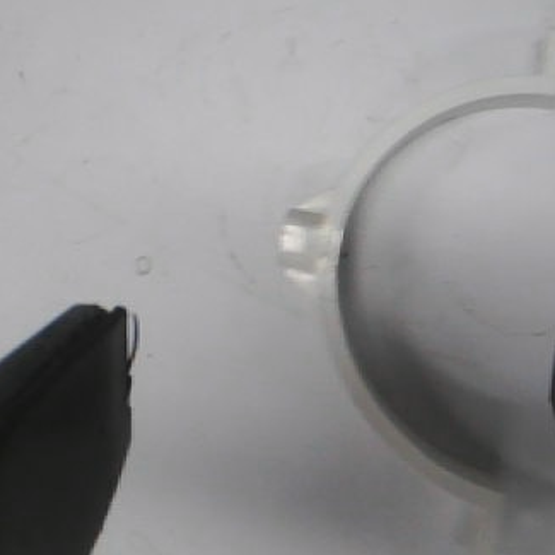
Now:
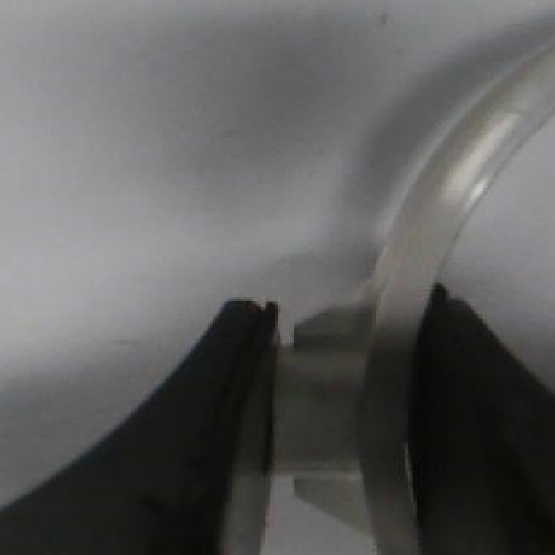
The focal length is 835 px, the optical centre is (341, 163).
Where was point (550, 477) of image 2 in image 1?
on the gripper
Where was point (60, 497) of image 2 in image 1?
on the gripper
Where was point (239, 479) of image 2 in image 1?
on the gripper
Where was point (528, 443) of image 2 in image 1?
on the gripper
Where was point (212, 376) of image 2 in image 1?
on the gripper
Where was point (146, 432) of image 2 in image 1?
on the gripper
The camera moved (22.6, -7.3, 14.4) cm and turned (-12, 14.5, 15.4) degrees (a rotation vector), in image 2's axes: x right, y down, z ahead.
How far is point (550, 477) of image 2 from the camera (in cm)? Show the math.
Same point in image 1: it moves with the camera, so can't triangulate
Depth ≈ 7.4 cm
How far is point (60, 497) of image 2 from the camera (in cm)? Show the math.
Same point in image 1: it moves with the camera, so can't triangulate
Depth ≈ 7.1 cm
